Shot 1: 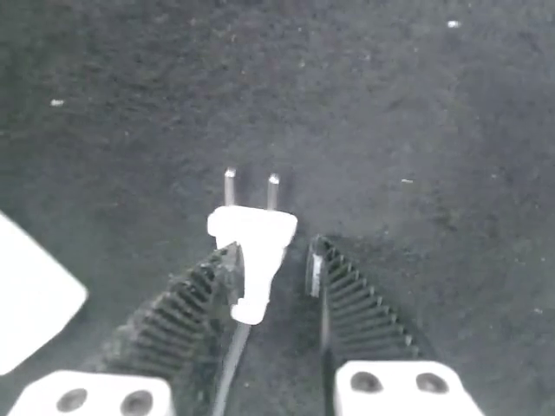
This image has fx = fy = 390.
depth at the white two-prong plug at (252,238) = 11.4 cm
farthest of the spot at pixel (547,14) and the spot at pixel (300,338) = The spot at pixel (300,338)
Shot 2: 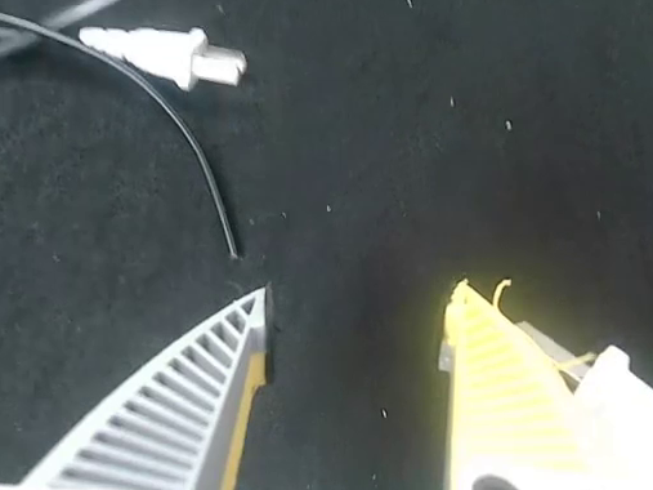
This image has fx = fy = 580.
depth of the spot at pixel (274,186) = 20.0 cm
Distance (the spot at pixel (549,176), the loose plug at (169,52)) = 13.9 cm
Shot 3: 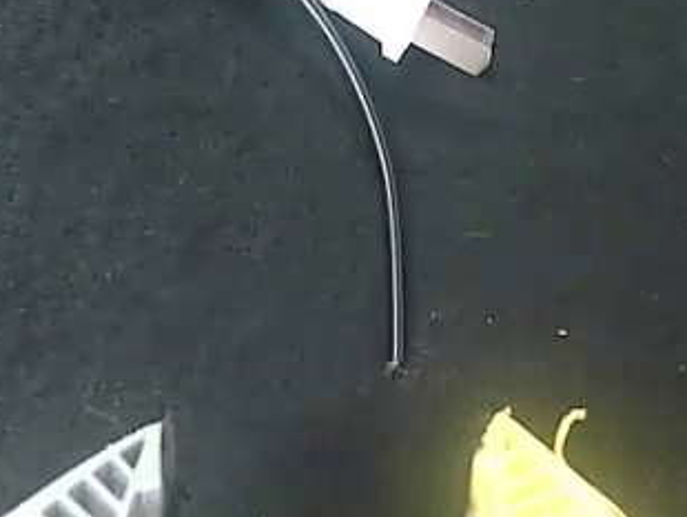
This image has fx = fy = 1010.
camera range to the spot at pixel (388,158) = 19.7 cm
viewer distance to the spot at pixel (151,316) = 18.5 cm
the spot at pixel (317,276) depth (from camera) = 19.3 cm
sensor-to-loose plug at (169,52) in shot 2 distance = 19.2 cm
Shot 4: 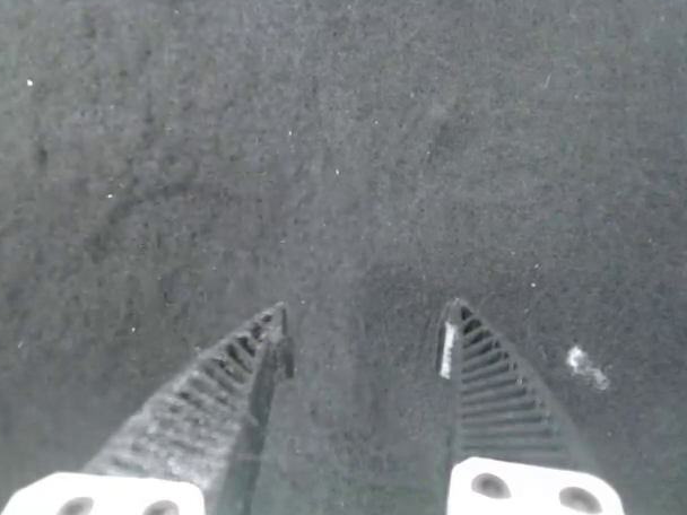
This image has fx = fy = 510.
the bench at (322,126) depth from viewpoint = 15.5 cm
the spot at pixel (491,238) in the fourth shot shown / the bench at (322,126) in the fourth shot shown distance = 6.0 cm
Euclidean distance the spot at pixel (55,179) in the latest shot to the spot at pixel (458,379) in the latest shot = 13.5 cm
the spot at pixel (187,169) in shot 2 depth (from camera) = 19.9 cm
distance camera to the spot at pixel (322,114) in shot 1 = 11.3 cm
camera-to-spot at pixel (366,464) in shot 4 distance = 14.9 cm
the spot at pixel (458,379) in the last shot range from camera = 10.9 cm
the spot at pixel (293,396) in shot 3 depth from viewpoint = 18.6 cm
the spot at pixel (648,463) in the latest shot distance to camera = 14.4 cm
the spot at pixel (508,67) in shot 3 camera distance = 21.5 cm
